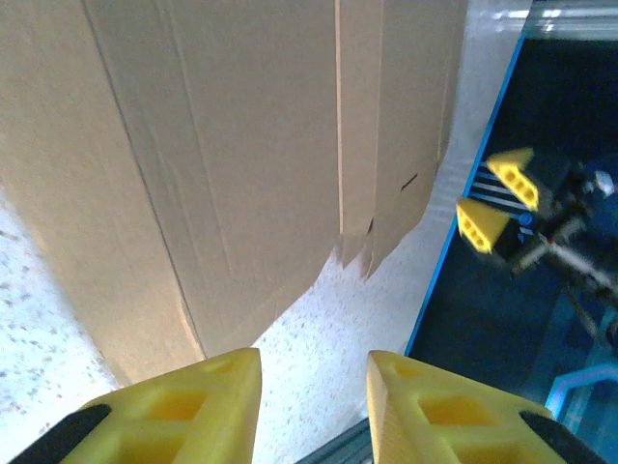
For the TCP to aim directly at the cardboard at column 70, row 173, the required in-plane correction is 0.090m to the left and 0.030m up.
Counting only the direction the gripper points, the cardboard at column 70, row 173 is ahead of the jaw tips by 0.062m.
